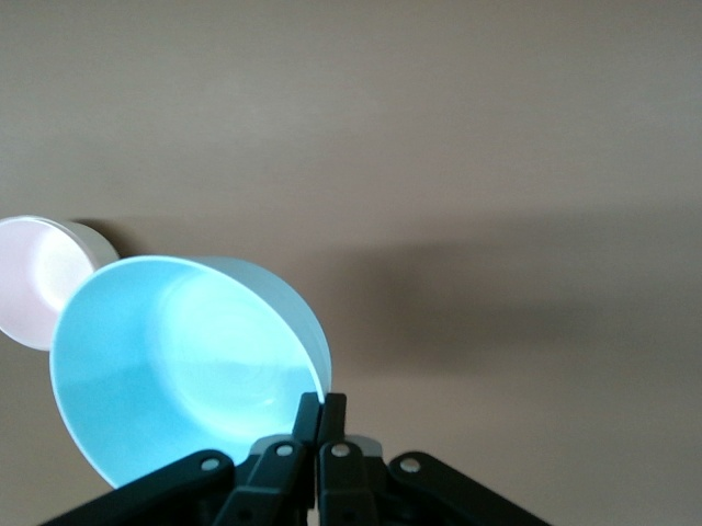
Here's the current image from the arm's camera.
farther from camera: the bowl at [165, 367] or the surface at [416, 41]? the surface at [416, 41]
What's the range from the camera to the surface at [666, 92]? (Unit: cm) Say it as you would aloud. thirty-two centimetres
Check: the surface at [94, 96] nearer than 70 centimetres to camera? yes
